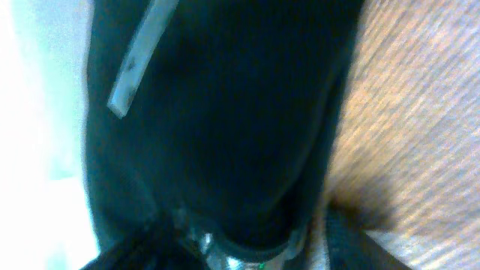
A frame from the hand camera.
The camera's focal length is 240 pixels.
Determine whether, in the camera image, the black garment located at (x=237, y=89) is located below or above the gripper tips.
above
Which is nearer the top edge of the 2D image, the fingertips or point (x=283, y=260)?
the fingertips
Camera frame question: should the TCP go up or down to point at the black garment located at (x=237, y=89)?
up
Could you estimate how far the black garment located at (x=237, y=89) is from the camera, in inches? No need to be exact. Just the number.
4
